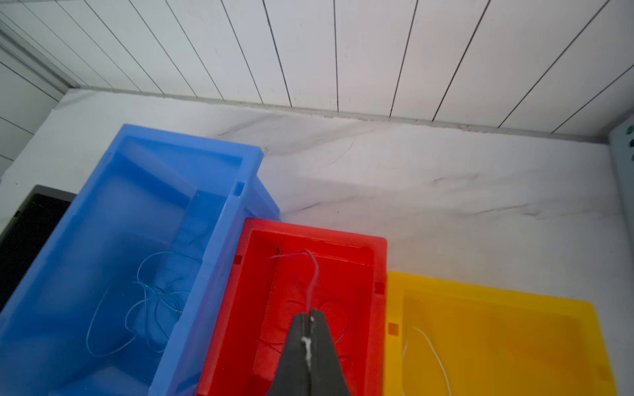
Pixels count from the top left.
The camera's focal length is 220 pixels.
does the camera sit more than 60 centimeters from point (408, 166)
no

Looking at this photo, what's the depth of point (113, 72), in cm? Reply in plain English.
In this image, the depth of point (113, 72) is roughly 42.5 centimeters.

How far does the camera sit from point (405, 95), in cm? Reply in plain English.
Looking through the camera, point (405, 95) is about 28.7 centimeters away.

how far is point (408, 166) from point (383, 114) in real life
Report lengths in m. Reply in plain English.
The segment joining point (383, 114) and point (408, 166) has a length of 0.094 meters.

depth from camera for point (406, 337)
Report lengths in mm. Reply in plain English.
The camera sees point (406, 337) at a depth of 206 millimeters.

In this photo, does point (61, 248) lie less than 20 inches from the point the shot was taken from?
yes

